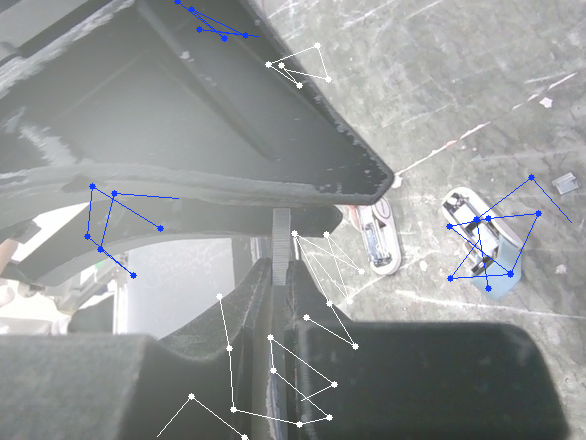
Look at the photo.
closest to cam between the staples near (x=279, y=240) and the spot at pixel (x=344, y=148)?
The spot at pixel (x=344, y=148).
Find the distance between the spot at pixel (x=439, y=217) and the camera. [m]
0.310 meters.
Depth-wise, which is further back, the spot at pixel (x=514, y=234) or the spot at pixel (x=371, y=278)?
The spot at pixel (x=371, y=278).
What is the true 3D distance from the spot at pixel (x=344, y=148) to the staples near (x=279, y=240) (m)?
0.041 meters.
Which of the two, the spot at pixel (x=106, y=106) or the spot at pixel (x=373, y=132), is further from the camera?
The spot at pixel (x=373, y=132).
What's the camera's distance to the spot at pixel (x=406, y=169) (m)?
0.341 meters.
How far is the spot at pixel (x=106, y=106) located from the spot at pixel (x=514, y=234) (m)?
0.251 meters.
